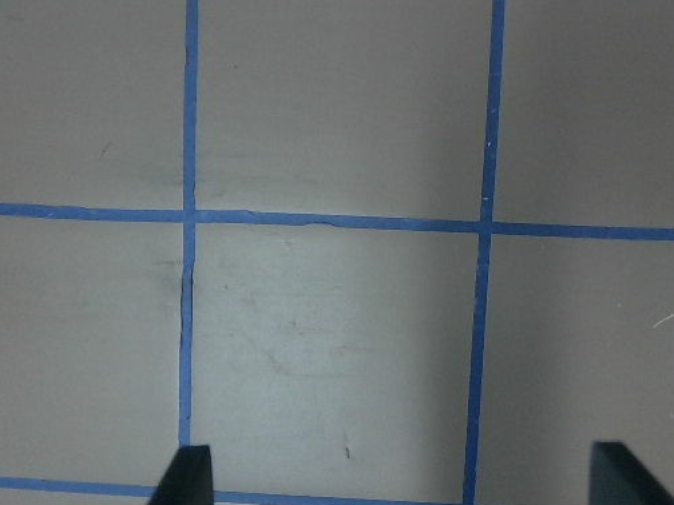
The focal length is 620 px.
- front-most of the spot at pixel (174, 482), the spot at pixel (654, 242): the spot at pixel (174, 482)
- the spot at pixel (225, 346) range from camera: 20 inches
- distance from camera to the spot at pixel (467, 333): 20 inches
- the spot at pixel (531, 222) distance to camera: 19 inches
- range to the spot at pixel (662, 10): 18 inches
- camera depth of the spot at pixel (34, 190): 20 inches
